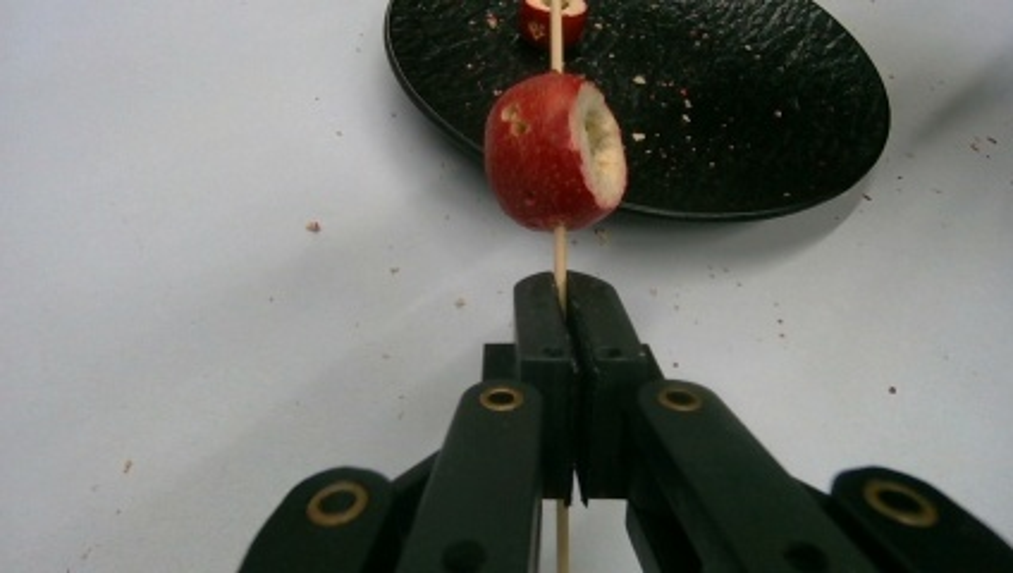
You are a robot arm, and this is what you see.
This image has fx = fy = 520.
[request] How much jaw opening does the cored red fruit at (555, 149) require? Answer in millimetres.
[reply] 24 millimetres.
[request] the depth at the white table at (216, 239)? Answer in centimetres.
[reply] 16.6 centimetres.
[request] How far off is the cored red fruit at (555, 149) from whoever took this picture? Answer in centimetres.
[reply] 8.1 centimetres.
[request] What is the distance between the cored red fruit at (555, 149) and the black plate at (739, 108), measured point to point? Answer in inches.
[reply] 6.8 inches.
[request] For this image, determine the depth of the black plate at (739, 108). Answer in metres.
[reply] 0.217 metres.
